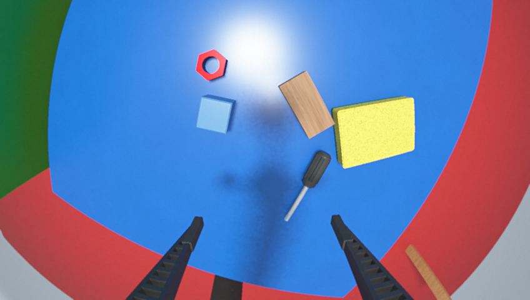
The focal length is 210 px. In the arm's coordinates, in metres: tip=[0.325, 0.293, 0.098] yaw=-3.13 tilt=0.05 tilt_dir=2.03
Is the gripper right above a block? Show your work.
Block: at (215, 113)
Going straight down, the gripper lands at: (264, 154)
Error right in the picture ≈ -0.052 m
Error up in the picture ≈ 0.060 m
Picture right, in the arm's axes = (cos(yaw), sin(yaw)) = (cos(-3.13), sin(-3.13)) = (-1.000, -0.012)
Picture up, in the arm's axes = (-sin(yaw), cos(yaw)) = (0.012, -1.000)
Move = error right * picture right + error up * picture up = -0.052 * (-1.000, -0.012) + 0.060 * (0.012, -1.000) = (0.053, -0.059) m
Target = tip + move = (0.325, 0.293) + (0.053, -0.059) = (0.378, 0.234) m
Distance to move = sqrt(0.053^2 + (-0.059)^2) = 0.079 m
Lined up (within 0.02 m)? 0.079 >= 0.02, so no
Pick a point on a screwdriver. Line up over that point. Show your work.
Screwdriver: at (312, 177)
Going straight down, the gripper lands at: (264, 154)
Error right in the picture ≈ 0.060 m
Error up in the picture ≈ -0.025 m
Picture right, in the arm's axes = (cos(yaw), sin(yaw)) = (cos(-3.13), sin(-3.13)) = (-1.000, -0.012)
Picture up, in the arm's axes = (-sin(yaw), cos(yaw)) = (0.012, -1.000)
Move = error right * picture right + error up * picture up = 0.060 * (-1.000, -0.012) + (-0.025) * (0.012, -1.000) = (-0.060, 0.024) m
Target = tip + move = (0.325, 0.293) + (-0.060, 0.024) = (0.265, 0.317) m
Distance to move = sqrt((-0.060)^2 + 0.024^2) = 0.065 m
Lined up before the move (within 0.02 m)? 0.065 >= 0.02, so no
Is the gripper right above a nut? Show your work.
Nut: at (203, 62)
Going straight down, the gripper lands at: (264, 154)
Error right in the picture ≈ -0.069 m
Error up in the picture ≈ 0.117 m
Picture right, in the arm's axes = (cos(yaw), sin(yaw)) = (cos(-3.13), sin(-3.13)) = (-1.000, -0.012)
Picture up, in the arm's axes = (-sin(yaw), cos(yaw)) = (0.012, -1.000)
Move = error right * picture right + error up * picture up = -0.069 * (-1.000, -0.012) + 0.117 * (0.012, -1.000) = (0.070, -0.116) m
Target = tip + move = (0.325, 0.293) + (0.070, -0.116) = (0.395, 0.177) m
Distance to move = sqrt(0.070^2 + (-0.116)^2) = 0.135 m
Lined up (within 0.02 m)? 0.135 >= 0.02, so no
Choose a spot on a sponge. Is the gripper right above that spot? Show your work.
Sponge: at (373, 130)
Going straight down, the gripper lands at: (264, 154)
Error right in the picture ≈ 0.133 m
Error up in the picture ≈ 0.038 m
Picture right, in the arm's axes = (cos(yaw), sin(yaw)) = (cos(-3.13), sin(-3.13)) = (-1.000, -0.012)
Picture up, in the arm's axes = (-sin(yaw), cos(yaw)) = (0.012, -1.000)
Move = error right * picture right + error up * picture up = 0.133 * (-1.000, -0.012) + 0.038 * (0.012, -1.000) = (-0.133, -0.040) m
Target = tip + move = (0.325, 0.293) + (-0.133, -0.040) = (0.192, 0.253) m
Distance to move = sqrt((-0.133)^2 + (-0.040)^2) = 0.139 m
Lined up (within 0.02 m)? 0.139 >= 0.02, so no
